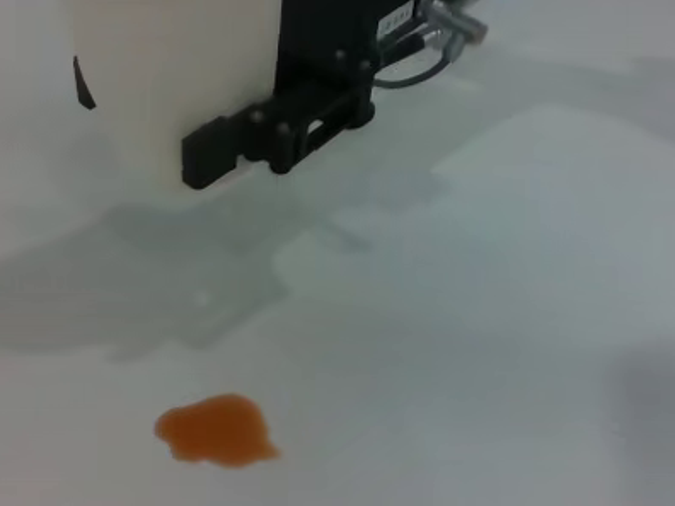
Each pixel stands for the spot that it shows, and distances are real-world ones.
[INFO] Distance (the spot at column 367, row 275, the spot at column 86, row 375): 13.2 cm
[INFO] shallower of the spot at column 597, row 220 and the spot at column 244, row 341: the spot at column 244, row 341
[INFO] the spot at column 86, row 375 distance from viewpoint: 37.9 cm
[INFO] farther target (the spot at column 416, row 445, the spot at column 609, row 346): the spot at column 609, row 346
